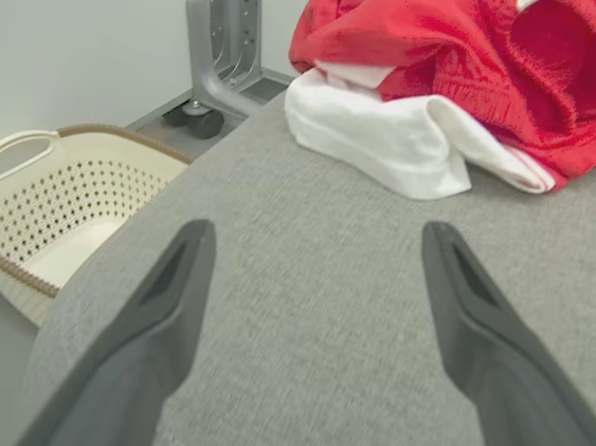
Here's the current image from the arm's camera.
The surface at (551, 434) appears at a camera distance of 6cm.
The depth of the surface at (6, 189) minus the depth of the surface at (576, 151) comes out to 35cm.
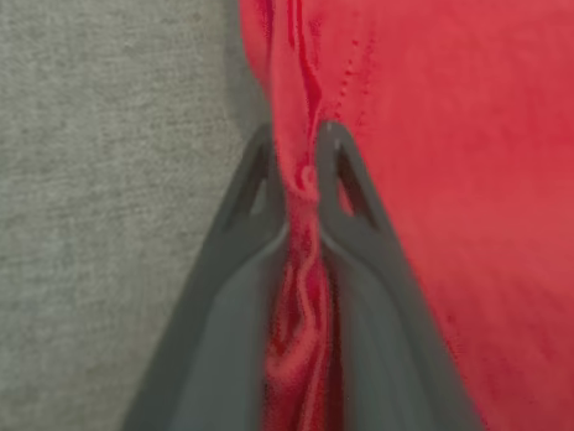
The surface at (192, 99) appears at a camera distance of 11cm.
